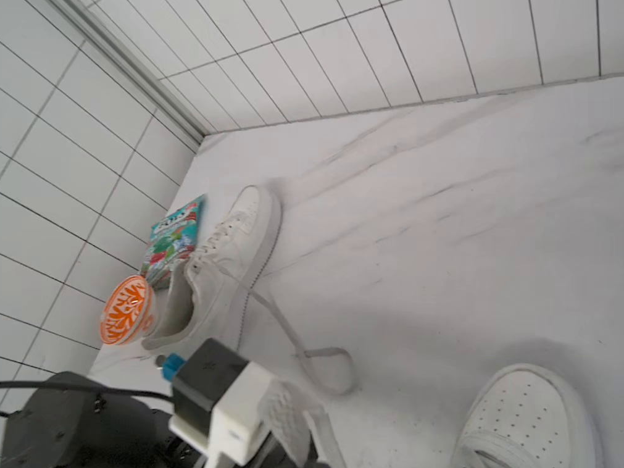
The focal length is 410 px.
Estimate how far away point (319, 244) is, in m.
0.570
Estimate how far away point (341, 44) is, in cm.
58.1
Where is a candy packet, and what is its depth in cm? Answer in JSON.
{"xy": [177, 239], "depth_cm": 73.2}
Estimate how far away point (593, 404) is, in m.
0.329
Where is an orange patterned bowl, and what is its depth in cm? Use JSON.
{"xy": [127, 309], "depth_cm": 69.2}
